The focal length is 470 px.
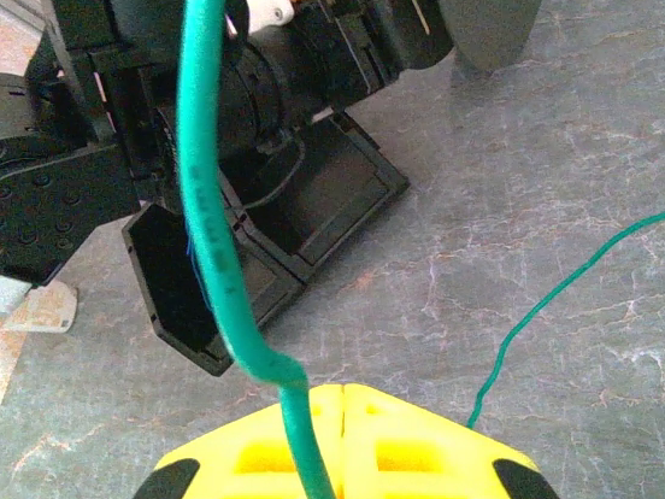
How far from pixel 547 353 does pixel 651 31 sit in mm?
247

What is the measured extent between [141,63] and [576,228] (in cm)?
28.6

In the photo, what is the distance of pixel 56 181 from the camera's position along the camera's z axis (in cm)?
18.9

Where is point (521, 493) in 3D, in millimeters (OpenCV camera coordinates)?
(23, 30, 58)

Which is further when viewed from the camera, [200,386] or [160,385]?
[160,385]

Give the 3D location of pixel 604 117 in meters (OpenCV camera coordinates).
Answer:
(0.198, -0.096, 0.331)

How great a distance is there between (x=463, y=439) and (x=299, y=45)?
24.7cm

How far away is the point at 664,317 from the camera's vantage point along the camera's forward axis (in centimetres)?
27.9

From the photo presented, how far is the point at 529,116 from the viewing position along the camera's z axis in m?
0.363

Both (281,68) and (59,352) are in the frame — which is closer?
(281,68)

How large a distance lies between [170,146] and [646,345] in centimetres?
29.1

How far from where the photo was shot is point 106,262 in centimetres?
63.3

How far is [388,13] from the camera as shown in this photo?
0.859 feet

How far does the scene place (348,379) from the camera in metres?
0.385

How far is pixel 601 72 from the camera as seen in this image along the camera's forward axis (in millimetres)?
342

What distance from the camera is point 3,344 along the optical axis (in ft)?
2.398

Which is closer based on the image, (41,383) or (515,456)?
(515,456)

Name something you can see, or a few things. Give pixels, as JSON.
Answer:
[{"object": "green cable", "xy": [201, 187]}]
